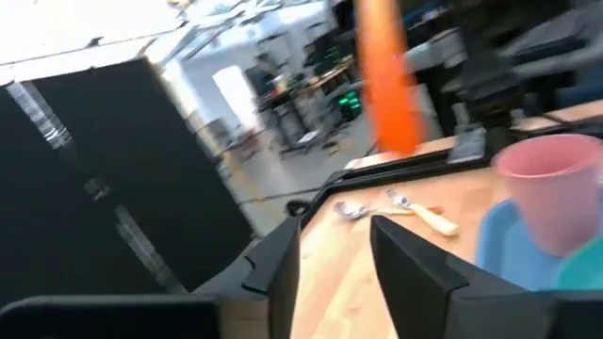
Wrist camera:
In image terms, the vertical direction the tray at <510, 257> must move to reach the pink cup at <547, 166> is up.
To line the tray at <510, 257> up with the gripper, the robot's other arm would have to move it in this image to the left.
